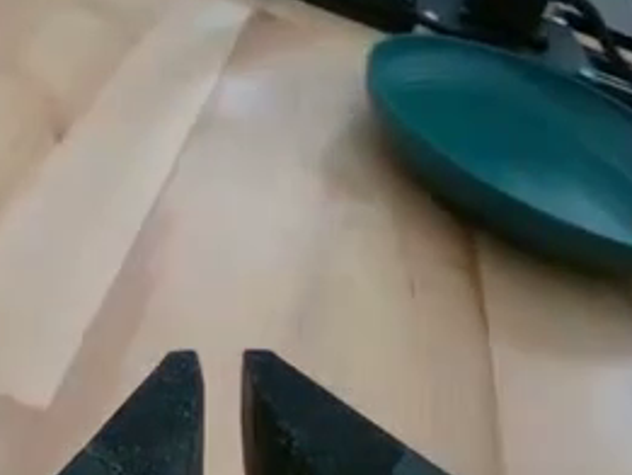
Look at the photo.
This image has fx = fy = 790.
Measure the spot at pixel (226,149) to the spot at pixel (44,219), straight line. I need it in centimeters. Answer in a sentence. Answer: It's about 10.7 centimeters.
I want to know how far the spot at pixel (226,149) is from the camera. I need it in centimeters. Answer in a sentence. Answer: I'd say 35.3 centimeters.
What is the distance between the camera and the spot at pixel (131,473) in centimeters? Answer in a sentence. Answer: It's roughly 6.7 centimeters from the lens.
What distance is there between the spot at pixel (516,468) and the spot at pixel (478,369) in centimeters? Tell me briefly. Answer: Straight line: 4.2 centimeters.
